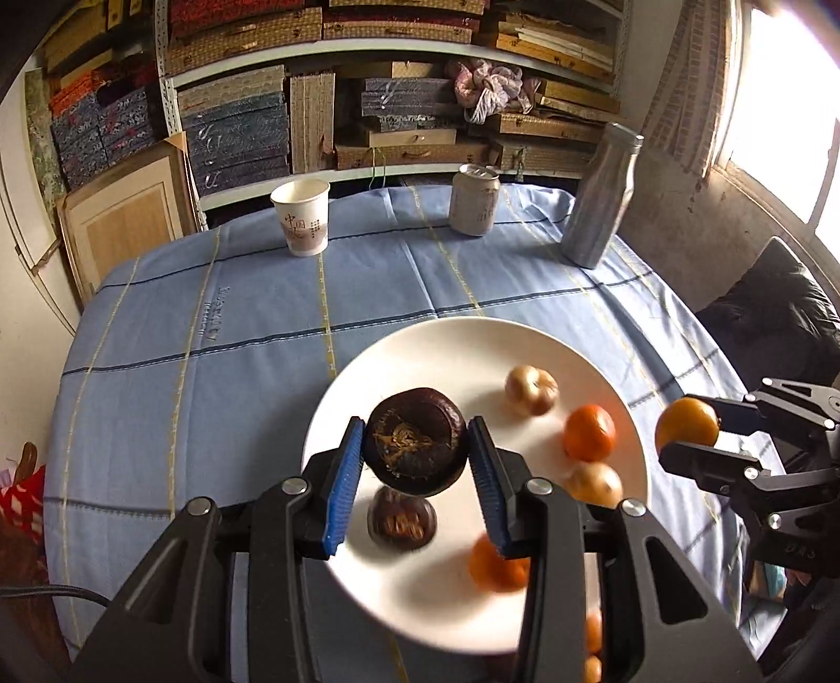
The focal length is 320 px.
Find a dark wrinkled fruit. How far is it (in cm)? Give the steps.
Location: (416, 447)
Edge pixels: (406, 494), (427, 387)
Apparent size = sqrt((427 - 406)^2 + (494 - 387)^2) = 109 px
Actual size: about 4.1 cm
Depth = focal length * actual size / apparent size = 320 * 4.1 / 109 = 12.0 cm
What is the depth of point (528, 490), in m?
0.07
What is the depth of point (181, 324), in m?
0.30
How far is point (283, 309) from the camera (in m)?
0.32
